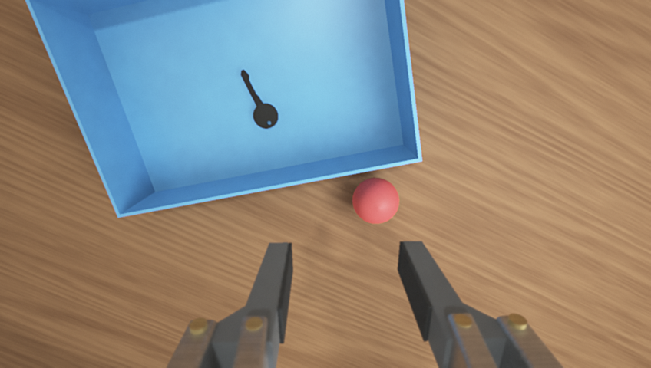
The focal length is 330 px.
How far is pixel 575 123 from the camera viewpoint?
29.9 centimetres

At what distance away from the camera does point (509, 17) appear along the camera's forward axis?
0.274 m

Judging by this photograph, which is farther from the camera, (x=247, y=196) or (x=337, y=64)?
(x=247, y=196)

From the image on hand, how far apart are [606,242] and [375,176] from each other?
24.9 cm

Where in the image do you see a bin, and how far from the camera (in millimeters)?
[199,107], 299 millimeters

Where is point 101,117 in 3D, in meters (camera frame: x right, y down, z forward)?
(-0.186, -0.055, 0.271)

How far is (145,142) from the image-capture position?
311mm

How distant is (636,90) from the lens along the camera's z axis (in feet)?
0.949

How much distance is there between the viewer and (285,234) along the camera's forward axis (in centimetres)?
34.0

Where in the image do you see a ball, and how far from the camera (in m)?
(375, 200), 0.283 m

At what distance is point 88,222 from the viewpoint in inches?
13.43

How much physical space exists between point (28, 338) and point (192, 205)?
279 millimetres

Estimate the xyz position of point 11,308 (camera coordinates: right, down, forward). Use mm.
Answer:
(-363, 144, 377)

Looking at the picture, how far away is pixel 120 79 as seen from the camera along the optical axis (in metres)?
0.293

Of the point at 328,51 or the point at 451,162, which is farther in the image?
the point at 451,162

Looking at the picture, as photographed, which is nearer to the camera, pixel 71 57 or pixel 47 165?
pixel 71 57

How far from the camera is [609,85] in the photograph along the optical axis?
11.36 inches

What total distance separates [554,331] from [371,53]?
368mm

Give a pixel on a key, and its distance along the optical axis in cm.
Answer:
(261,109), 29.5 cm

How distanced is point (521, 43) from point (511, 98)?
0.046 meters
